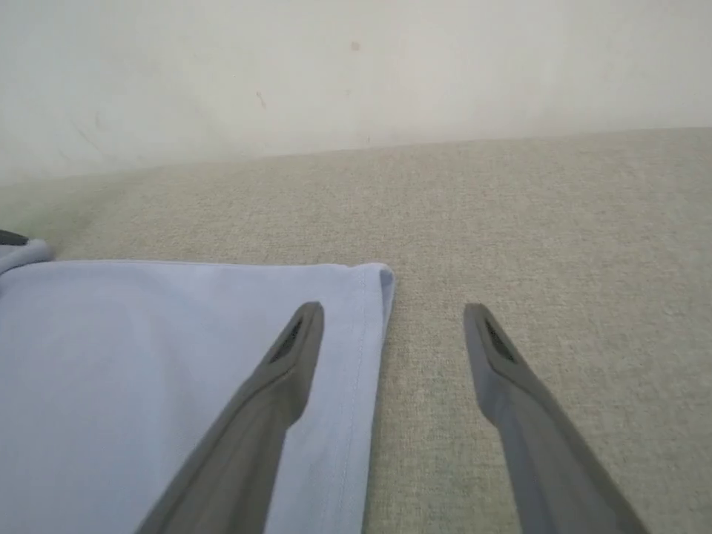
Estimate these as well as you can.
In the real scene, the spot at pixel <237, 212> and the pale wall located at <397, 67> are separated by 25.8 cm, point to point.
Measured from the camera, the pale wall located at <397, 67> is 41.1 cm away.
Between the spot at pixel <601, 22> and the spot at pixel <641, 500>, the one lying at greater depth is the spot at pixel <601, 22>.
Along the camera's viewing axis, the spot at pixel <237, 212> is 29.6 cm out.
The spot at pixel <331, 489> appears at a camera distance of 15.4 cm.
